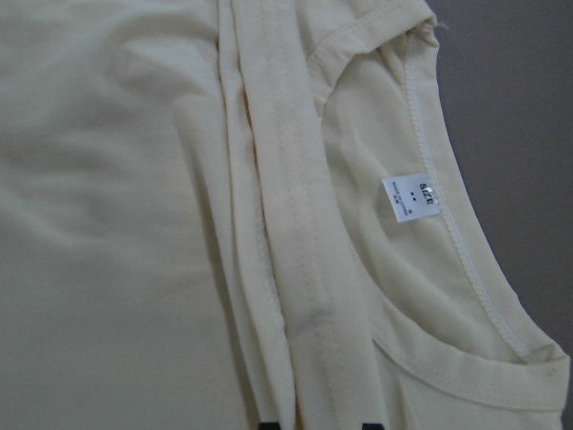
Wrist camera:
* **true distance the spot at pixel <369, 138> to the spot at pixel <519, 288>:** 97mm.
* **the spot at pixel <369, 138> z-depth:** 200mm.
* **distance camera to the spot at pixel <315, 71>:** 204mm.
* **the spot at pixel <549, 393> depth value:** 189mm.
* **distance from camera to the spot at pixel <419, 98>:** 211mm.
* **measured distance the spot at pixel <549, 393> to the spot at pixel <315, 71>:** 175mm.
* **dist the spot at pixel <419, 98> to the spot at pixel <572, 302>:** 118mm.
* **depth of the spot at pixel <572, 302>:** 202mm.
